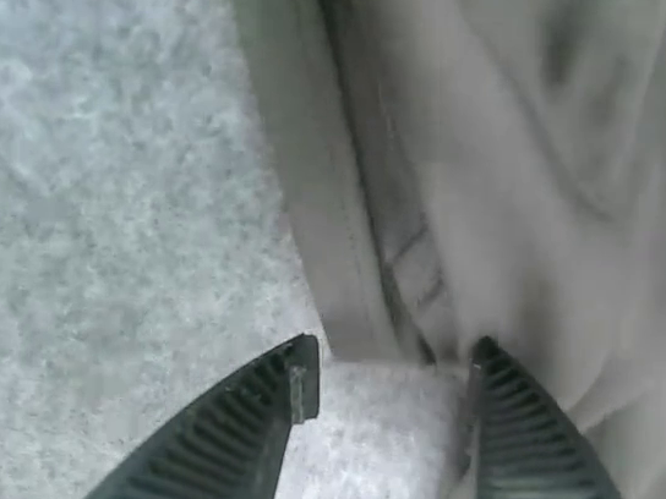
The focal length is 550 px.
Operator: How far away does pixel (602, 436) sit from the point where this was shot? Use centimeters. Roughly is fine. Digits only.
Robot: 16
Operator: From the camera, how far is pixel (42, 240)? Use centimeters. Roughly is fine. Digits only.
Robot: 15
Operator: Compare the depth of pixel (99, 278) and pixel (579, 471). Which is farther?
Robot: pixel (99, 278)
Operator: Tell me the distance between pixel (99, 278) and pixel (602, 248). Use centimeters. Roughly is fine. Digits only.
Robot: 13
